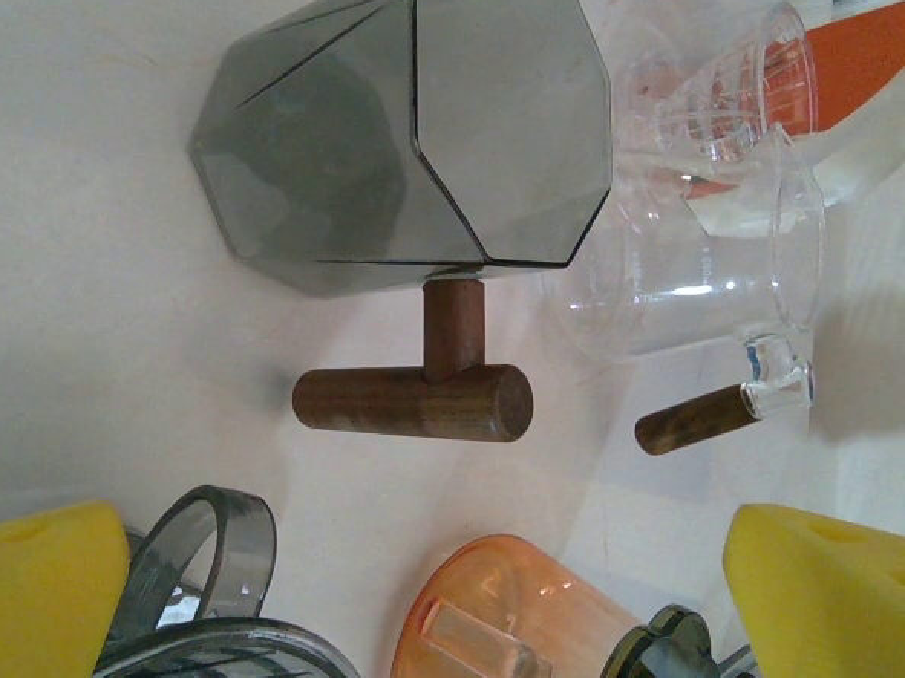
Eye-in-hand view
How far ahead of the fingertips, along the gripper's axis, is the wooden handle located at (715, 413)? About 177 mm
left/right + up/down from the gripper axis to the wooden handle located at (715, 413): Right: 146 mm, then down: 103 mm
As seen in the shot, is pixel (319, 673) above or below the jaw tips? Below
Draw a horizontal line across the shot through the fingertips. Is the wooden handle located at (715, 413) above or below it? Above
